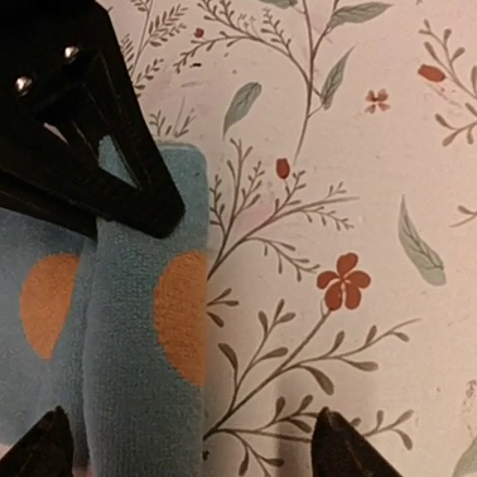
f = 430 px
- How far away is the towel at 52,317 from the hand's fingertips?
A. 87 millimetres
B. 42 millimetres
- A. 87 millimetres
